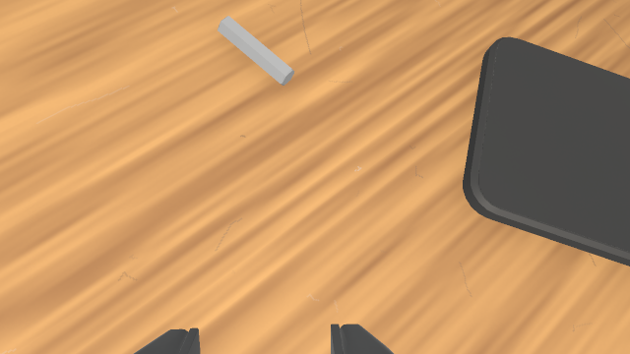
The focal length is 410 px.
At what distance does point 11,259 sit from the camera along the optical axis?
111 mm

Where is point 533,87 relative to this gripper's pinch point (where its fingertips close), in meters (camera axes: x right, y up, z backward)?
(0.092, 0.077, -0.047)

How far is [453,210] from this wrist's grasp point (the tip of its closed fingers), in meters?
0.075

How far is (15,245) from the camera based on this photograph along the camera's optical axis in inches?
4.41

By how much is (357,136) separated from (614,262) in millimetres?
98

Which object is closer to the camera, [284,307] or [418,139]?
[284,307]

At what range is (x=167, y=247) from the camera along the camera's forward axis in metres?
0.118

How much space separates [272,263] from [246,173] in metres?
0.029

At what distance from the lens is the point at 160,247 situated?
0.118 m

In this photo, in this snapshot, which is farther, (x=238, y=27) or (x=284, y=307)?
(x=238, y=27)

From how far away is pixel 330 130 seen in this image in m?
0.140

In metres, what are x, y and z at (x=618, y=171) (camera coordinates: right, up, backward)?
(0.106, 0.002, -0.142)

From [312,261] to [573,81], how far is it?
0.120m

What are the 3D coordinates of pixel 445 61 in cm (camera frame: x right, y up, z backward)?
(5.1, 4.5, -15.8)

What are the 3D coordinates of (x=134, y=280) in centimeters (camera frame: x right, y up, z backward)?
(-5.0, -2.9, -11.4)

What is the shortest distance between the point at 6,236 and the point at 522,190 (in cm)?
15.5

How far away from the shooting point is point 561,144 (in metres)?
0.143

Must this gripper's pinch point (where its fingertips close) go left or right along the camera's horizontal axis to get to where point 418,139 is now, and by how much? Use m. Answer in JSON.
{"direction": "right", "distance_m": 0.049}

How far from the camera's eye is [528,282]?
0.132m

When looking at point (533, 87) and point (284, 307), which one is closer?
point (284, 307)

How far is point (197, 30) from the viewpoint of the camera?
0.477ft

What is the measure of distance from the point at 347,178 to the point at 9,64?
0.375 ft

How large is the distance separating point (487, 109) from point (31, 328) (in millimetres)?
153

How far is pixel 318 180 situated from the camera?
13.3 centimetres
